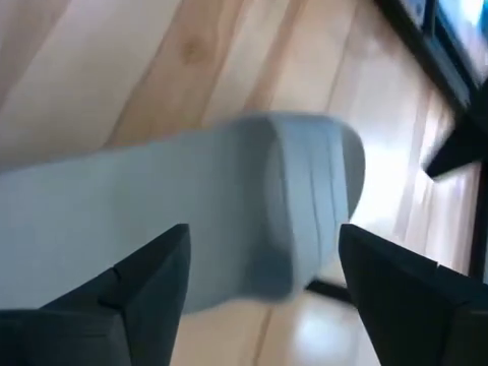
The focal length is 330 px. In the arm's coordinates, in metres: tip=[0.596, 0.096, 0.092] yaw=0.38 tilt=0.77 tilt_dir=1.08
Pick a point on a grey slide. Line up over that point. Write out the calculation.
Grey slide: pixel (173, 203)
Where the gripper would land: (166, 231)
Offset right in the image ≈ 0.004 m
Offset up in the image ≈ 0.015 m
Image right, in the arm's axes = (cos(yaw), sin(yaw)) = (cos(0.38), sin(0.38)) = (0.929, 0.371)
Image up, in the arm's axes = (-sin(yaw), cos(yaw)) = (-0.371, 0.929)
Move = offset right · image right + offset up · image up = 0.004 · (0.929, 0.371) + 0.015 · (-0.371, 0.929) = (-0.002, 0.015) m
Goal = tip + move = (0.596, 0.096) + (-0.002, 0.015) = (0.594, 0.111) m
Distance to move = √((-0.002)² + 0.015²) = 0.015 m
Lined up already (within 0.02 m)? 0.015 < 0.02, so yes
